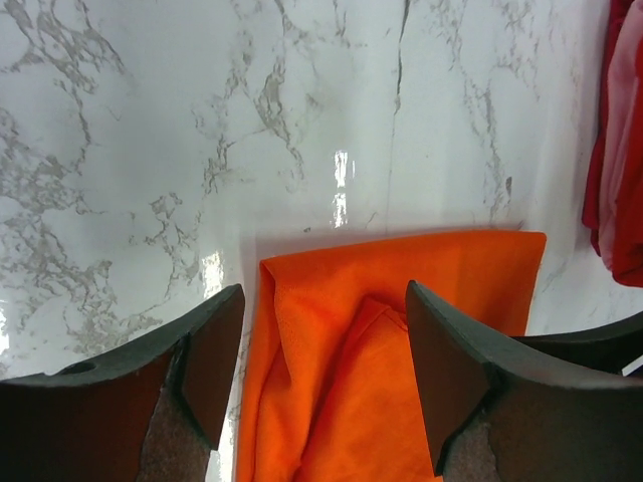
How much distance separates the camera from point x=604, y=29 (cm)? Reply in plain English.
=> The camera is separated from point x=604, y=29 by 29.1 centimeters.
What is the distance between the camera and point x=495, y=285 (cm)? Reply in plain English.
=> The camera is separated from point x=495, y=285 by 28.0 centimeters.
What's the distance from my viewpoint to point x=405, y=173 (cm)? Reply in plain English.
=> Relative to the camera, point x=405, y=173 sits at a depth of 22.6 centimeters.
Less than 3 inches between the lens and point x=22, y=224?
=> Nope.
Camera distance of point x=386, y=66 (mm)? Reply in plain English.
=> The distance from the camera to point x=386, y=66 is 200 millimeters.
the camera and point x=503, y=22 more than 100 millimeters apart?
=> Yep.
